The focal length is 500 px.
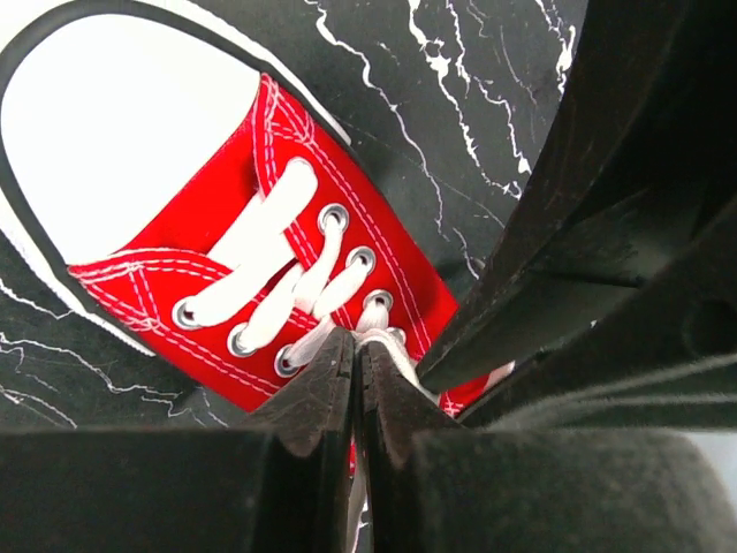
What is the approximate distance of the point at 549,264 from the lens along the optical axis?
102 millimetres

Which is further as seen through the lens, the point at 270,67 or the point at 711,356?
the point at 270,67

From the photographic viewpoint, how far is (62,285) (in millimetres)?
116

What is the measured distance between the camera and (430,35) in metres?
0.20

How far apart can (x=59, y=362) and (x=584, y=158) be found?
154mm

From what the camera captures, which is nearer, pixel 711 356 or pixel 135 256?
pixel 711 356

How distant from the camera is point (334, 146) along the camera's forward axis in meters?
0.15

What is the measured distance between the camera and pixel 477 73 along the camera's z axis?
21.7 cm

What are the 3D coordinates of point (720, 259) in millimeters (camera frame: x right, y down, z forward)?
(49, -2, 69)

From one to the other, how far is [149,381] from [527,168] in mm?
195

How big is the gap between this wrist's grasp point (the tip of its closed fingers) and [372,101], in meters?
0.10

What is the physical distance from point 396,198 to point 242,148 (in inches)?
3.63

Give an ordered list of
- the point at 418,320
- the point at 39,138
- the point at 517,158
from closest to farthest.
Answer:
1. the point at 39,138
2. the point at 418,320
3. the point at 517,158

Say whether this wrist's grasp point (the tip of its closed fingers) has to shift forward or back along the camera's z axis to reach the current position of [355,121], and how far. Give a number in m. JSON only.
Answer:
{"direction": "forward", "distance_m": 0.040}

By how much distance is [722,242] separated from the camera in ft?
0.23

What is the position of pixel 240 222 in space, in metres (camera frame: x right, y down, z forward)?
(-0.034, -0.014, 0.132)

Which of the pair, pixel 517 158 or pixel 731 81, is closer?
pixel 731 81

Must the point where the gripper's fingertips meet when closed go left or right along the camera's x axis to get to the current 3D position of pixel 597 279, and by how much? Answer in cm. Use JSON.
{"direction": "right", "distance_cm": 5.2}

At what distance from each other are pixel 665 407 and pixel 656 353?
0.150 feet

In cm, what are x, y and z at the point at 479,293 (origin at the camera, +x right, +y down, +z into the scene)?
(2.6, 0.4, 11.8)

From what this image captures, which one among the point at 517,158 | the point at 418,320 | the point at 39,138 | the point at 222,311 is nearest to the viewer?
the point at 39,138

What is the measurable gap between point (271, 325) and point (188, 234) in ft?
0.11

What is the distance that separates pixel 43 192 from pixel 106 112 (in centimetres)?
2.2

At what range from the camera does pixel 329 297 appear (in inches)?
5.87

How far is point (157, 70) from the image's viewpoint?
110 millimetres

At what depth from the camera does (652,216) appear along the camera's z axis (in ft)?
0.30

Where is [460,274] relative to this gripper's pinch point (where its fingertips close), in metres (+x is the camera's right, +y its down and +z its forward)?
(0.047, -0.020, 0.089)
